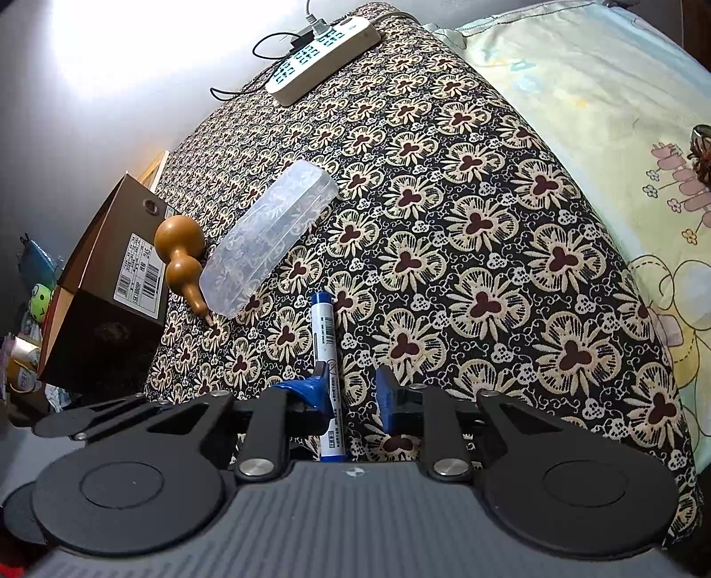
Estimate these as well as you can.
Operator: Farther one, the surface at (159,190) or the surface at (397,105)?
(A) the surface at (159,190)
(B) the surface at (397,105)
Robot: A
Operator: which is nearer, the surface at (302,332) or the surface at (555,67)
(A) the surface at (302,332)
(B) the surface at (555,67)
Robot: A
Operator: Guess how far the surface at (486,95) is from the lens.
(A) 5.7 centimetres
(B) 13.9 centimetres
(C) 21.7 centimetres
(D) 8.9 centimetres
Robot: C
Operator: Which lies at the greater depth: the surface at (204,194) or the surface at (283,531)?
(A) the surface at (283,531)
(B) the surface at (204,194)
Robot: B
